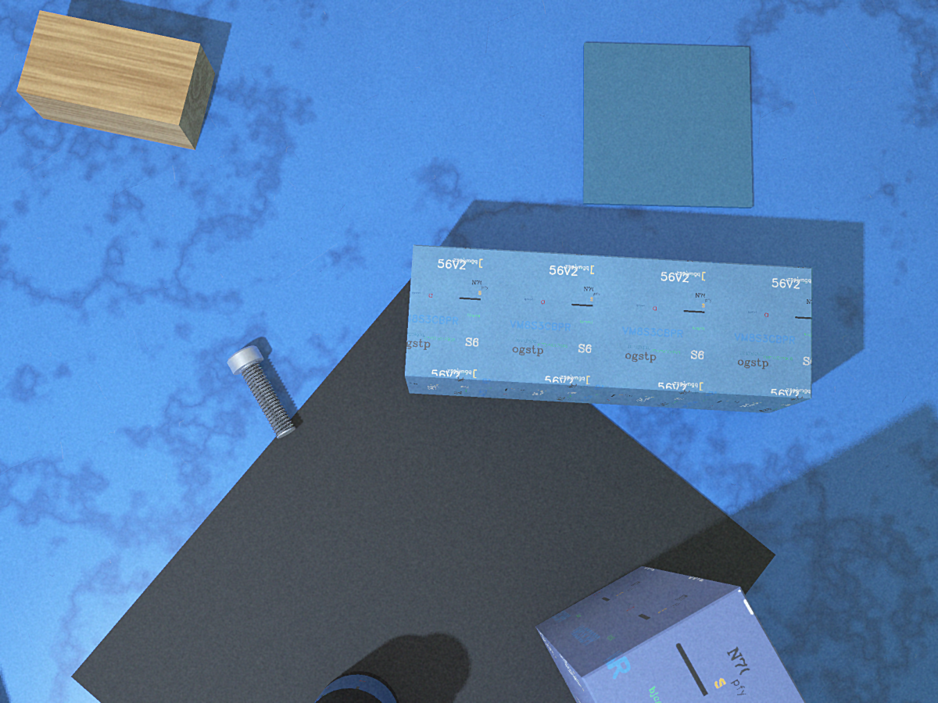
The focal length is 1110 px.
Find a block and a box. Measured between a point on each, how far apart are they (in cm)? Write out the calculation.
Block: at (116, 80), depth: about 60.8 cm
Box: at (609, 330), depth: about 55.6 cm
Offset in the image plane: about 29.7 cm
Depth offset = 60.8 - 55.6 = 5.2 cm
Distance = sqrt(offset in the image plane^2 + depth offset^2) = sqrt(29.7^2 + 5.2^2) = 30.2 cm
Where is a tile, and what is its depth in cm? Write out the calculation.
Position in the image: (667, 126)
Edges: (583, 125), (750, 125)
Size in the image = 750 - 583 = 167 px
Real size: about 9.8 cm
Distance = focal length * real size / size in the image = 1110 * 9.8 / 167 = 65.1 cm
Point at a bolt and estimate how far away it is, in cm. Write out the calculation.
Position in the image: (261, 388)
Edges: (239, 350), (287, 433)
Size in the image = sqrt((287 - 239)^2 + (433 - 350)^2) = 96 px
Real size: about 5.3 cm
Distance = focal length * real size / size in the image = 1110 * 5.3 / 96 = 61.3 cm
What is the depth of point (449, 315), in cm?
55.5
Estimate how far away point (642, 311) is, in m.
0.558
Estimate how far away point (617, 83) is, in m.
0.654
